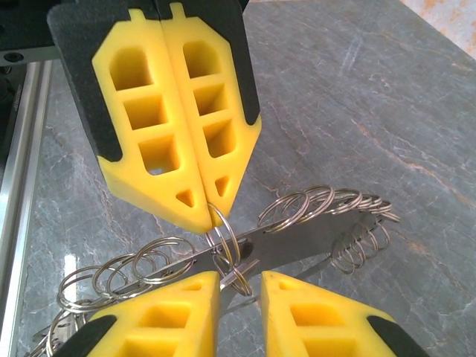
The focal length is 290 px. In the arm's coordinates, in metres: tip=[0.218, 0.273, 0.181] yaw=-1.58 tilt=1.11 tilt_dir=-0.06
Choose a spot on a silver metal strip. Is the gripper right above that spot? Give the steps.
Silver metal strip: pixel (17, 193)
Going straight down, the gripper lands at: (222, 351)
Offset right in the image ≈ -0.212 m
Offset up in the image ≈ 0.136 m
Image right, in the arm's axes = (cos(yaw), sin(yaw)) = (cos(-1.58), sin(-1.58)) = (-0.009, -1.000)
Image up, in the arm's axes = (-sin(yaw), cos(yaw)) = (1.000, -0.009)
Move = offset right * image right + offset up * image up = -0.212 * (-0.009, -1.000) + 0.136 * (1.000, -0.009) = (0.138, 0.211) m
Target = tip + move = (0.218, 0.273) + (0.138, 0.211) = (0.356, 0.484) m
Distance to move = sqrt(0.138^2 + 0.211^2) = 0.252 m
Lined up (within 0.02 m)? 0.252 >= 0.02, so no
